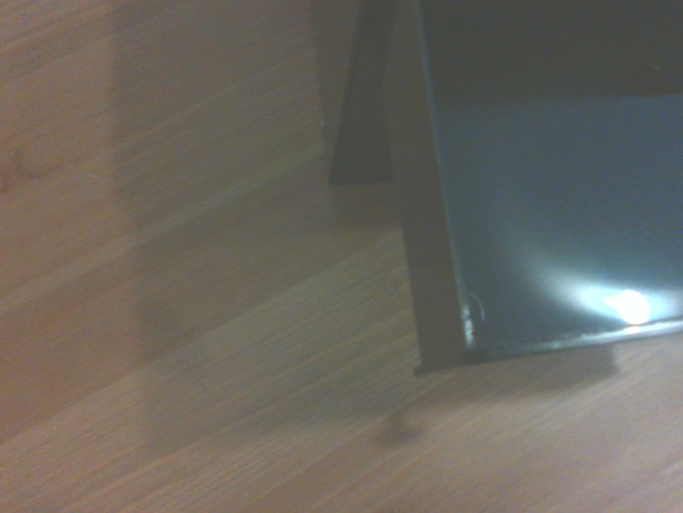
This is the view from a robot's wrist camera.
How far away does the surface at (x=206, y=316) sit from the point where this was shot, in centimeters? 26.3 cm
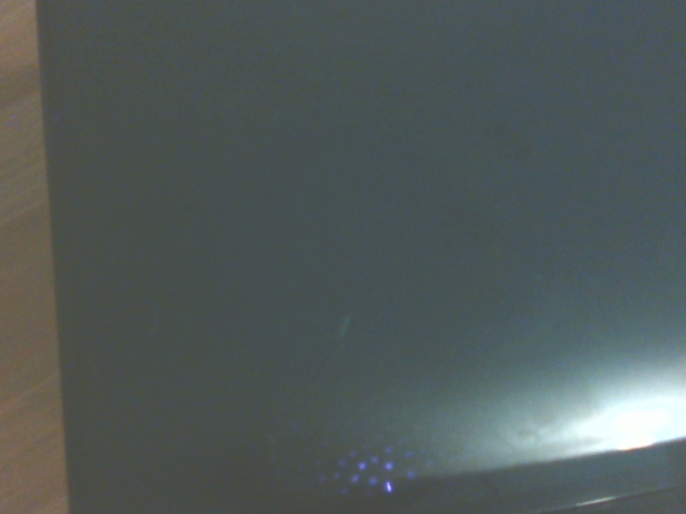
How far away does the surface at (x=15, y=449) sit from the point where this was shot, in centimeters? 26.8 cm
